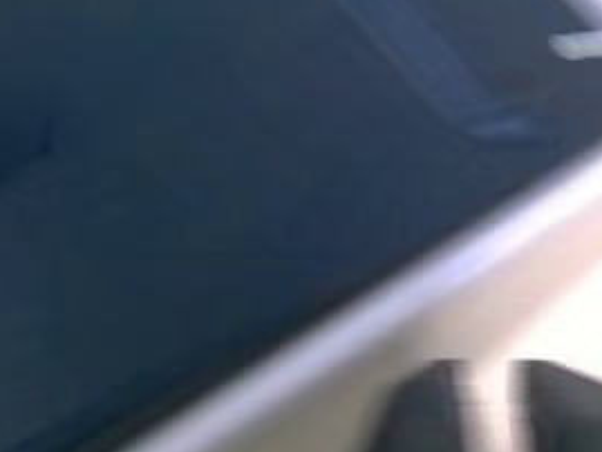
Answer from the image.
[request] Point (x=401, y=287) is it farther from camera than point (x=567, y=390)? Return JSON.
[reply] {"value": true}
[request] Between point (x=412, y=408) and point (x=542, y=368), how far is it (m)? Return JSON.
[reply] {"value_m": 0.017}
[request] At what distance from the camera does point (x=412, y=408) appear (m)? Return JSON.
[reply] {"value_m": 0.082}
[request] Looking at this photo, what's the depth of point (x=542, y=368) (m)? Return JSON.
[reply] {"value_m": 0.089}
